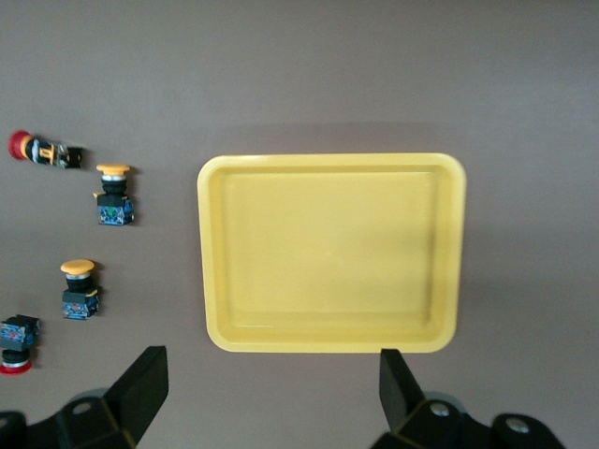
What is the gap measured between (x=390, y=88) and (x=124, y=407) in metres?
0.443

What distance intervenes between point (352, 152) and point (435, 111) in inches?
4.56

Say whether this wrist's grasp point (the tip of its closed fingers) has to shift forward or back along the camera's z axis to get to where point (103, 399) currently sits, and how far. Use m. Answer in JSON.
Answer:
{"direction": "back", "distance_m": 0.052}

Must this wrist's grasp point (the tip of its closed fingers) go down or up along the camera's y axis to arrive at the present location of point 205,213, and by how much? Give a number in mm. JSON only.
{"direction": "up", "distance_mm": 75}

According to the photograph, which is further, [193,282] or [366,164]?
[193,282]

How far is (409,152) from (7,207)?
1.820 feet

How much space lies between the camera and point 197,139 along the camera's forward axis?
47.4cm

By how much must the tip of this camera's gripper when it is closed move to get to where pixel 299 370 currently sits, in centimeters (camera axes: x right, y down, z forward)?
(0.8, 15.3, 36.6)

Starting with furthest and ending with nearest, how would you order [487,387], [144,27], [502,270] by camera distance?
1. [487,387]
2. [502,270]
3. [144,27]

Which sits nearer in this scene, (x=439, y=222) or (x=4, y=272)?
(x=439, y=222)

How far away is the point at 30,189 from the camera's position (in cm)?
49.4

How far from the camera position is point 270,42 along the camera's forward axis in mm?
449

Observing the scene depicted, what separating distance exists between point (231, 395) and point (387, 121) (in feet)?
1.480

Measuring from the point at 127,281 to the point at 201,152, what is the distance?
21.4 cm

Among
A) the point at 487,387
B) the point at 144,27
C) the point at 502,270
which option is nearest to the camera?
the point at 144,27

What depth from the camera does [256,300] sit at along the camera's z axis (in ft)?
1.685

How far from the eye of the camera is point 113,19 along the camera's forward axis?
0.450 metres

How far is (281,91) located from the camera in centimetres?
45.9

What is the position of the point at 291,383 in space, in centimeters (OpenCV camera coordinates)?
(-1.5, 23.4, 53.5)

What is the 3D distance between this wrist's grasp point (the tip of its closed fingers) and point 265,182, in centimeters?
34.0

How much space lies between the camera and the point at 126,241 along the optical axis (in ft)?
1.650

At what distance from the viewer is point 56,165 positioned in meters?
0.453

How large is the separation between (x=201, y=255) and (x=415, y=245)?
293 mm

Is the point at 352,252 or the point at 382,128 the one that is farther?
the point at 352,252

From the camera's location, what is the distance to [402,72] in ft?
1.475

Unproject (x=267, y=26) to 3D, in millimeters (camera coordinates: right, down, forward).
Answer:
(-43, -247, 446)

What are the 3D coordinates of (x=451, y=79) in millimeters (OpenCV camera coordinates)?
(187, -182, 449)
